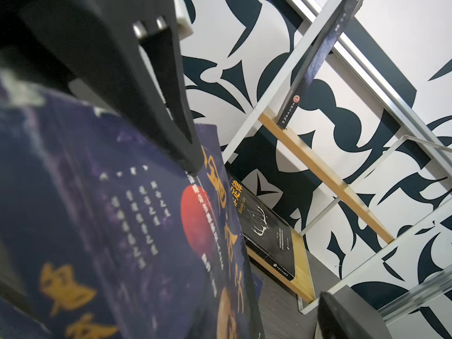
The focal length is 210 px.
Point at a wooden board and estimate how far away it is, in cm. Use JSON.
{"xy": [286, 135], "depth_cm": 27.3}
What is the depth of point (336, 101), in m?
0.52
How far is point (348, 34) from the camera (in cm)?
46.1
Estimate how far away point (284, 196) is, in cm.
61.5
